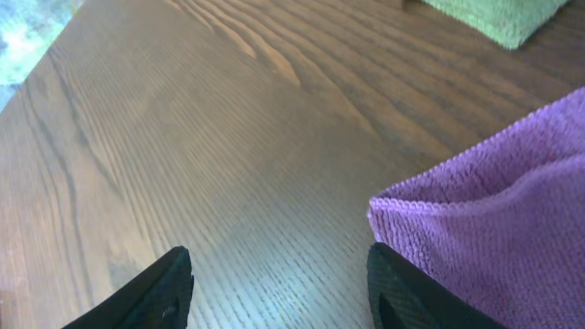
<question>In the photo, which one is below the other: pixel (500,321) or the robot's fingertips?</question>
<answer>In the photo, pixel (500,321) is below the robot's fingertips.</answer>
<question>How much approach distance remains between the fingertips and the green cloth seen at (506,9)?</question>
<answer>The green cloth seen at (506,9) is 0.103 metres ahead.</answer>
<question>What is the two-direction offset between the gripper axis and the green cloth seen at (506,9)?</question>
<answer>In the gripper frame, pointing the fingers straight at the green cloth seen at (506,9) calls for a shift of 0.118 metres right and 0.073 metres up.</answer>
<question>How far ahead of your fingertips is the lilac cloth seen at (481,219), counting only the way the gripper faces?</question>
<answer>0.034 metres along the approach axis.</answer>
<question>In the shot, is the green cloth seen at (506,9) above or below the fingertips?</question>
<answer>The green cloth seen at (506,9) appears above the fingertips in the shot.</answer>
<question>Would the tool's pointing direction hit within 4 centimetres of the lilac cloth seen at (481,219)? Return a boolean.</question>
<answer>False</answer>
